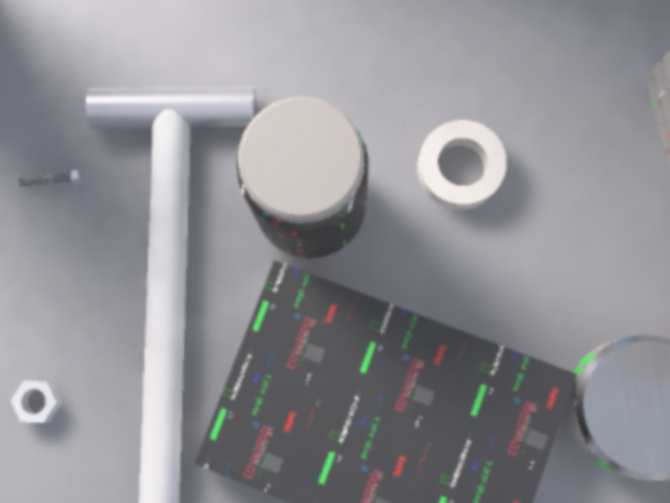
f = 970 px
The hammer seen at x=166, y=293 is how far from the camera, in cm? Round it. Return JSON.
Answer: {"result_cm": 60}
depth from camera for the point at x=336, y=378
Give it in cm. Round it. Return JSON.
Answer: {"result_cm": 59}
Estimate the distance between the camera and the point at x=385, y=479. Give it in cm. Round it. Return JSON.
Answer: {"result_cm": 58}
